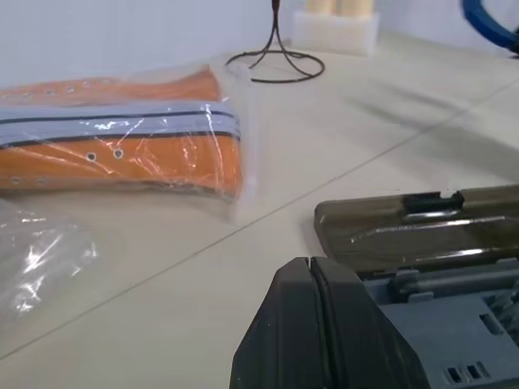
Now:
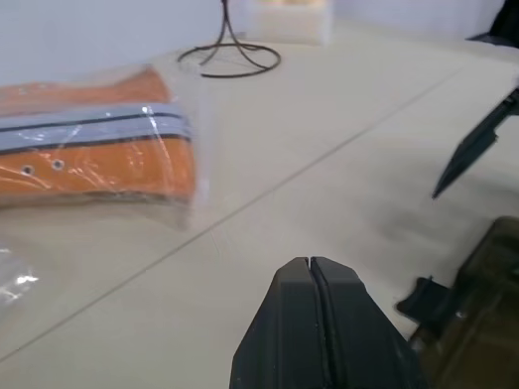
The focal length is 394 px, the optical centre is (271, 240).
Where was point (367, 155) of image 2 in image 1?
[408, 164]
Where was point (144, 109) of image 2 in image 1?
[202, 107]
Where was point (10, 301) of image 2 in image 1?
[75, 272]
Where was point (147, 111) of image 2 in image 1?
[204, 109]
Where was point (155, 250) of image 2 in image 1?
[202, 239]
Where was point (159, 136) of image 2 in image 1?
[213, 133]
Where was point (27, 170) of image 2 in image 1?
[91, 156]
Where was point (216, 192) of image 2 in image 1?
[261, 189]
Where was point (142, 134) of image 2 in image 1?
[198, 130]
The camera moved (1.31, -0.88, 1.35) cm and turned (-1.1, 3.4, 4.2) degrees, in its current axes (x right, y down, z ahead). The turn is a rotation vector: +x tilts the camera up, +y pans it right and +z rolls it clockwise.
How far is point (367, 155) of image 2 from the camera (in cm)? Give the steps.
Same point in image 1: (408, 164)
Lens distortion: small
Without the rotation = (408, 164) rotated by (1.1, -3.4, -4.2) degrees = (377, 149)
Shift in x = 377 - 367 = 10 px
Pixels from centre = 377 - 271 = 106 px
Depth = (focal length * move right - pixels from centre * move ahead) / shift = (394 * 1.31 - 106 * 1.35) / 10 = (516.14 - 143.1) / 10 = 373.04 / 10 = 37.3 cm
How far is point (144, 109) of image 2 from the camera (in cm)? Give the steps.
Same point in image 1: (202, 107)
Lens distortion: small
Without the rotation = (202, 107) rotated by (1.1, -3.4, -4.2) degrees = (167, 103)
Shift in x = 167 - 144 = 23 px
Pixels from centre = 167 - 271 = -104 px
Depth = (focal length * move right - pixels from centre * move ahead) / shift = (394 * 1.31 - (-104) * 1.35) / 23 = (516.14 - (-140.4)) / 23 = 656.54 / 23 = 28.5 cm
